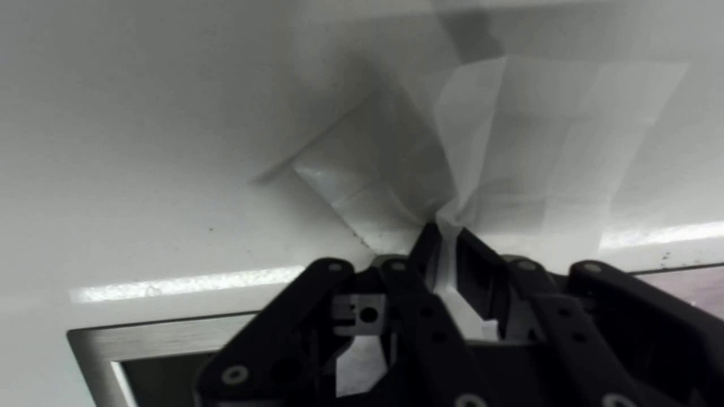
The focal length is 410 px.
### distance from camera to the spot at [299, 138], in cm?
Roughly 15cm

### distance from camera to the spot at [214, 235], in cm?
Roughly 17cm

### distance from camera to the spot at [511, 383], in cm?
Roughly 8cm

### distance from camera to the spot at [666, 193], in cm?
Roughly 16cm

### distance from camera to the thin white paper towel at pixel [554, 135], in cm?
Roughly 15cm

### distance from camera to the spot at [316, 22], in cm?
Roughly 14cm

